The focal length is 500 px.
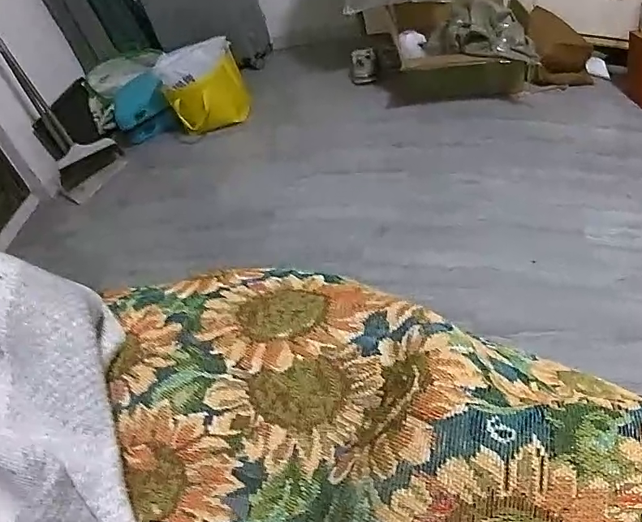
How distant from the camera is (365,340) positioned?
0.766ft

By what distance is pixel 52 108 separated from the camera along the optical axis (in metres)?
2.032

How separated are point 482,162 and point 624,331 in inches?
26.59

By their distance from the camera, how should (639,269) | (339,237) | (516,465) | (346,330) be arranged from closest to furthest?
(516,465) → (346,330) → (639,269) → (339,237)

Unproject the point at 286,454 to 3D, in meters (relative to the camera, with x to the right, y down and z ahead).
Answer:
(-0.016, 0.082, 0.203)

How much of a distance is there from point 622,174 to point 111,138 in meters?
2.028

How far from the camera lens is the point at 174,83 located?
70.87 inches

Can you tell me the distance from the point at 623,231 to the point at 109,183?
1.900 m

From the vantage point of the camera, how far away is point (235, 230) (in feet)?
4.818

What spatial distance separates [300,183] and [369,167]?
215 millimetres

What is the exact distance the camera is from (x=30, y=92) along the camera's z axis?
1817mm

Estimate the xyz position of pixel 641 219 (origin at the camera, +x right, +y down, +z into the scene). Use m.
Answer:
(0.813, -0.152, 1.105)

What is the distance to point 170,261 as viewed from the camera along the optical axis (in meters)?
1.470

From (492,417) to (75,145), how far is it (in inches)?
90.58

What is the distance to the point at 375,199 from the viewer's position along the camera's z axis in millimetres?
1392

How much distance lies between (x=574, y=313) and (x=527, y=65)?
37.51 inches

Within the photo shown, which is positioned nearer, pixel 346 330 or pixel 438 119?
pixel 346 330

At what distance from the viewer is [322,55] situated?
2266 mm

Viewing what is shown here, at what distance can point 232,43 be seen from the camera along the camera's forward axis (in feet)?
7.514

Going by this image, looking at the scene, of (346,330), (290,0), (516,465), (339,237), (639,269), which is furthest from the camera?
(290,0)

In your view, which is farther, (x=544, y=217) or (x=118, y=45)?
(x=118, y=45)

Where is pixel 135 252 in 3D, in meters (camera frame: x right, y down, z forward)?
(-0.606, -0.052, 1.572)

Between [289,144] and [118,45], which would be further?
[118,45]
